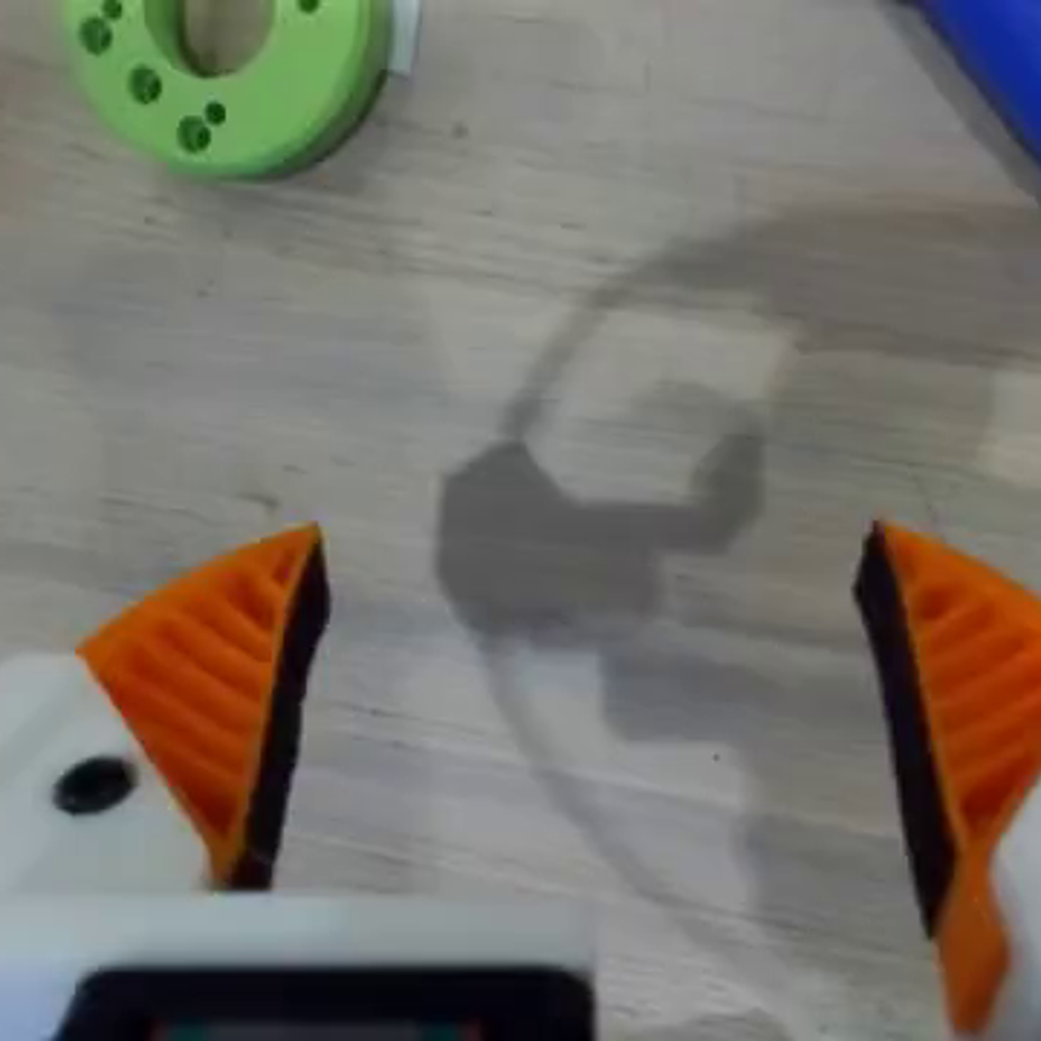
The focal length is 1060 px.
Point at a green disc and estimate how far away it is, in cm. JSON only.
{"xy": [244, 125], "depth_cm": 29.3}
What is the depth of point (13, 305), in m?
0.332
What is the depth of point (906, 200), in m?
0.295
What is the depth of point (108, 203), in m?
0.322
